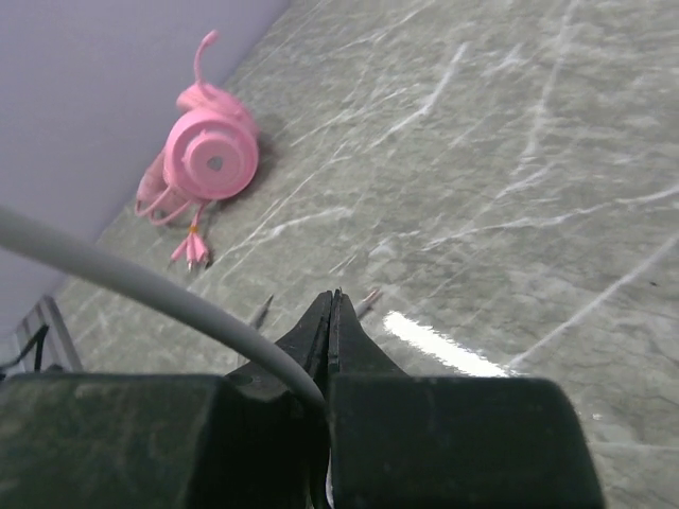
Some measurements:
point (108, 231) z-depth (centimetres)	67.7
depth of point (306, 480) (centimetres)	7.1
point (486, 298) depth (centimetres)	28.3
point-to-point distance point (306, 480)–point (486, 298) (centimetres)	23.5
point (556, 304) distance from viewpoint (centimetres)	25.6
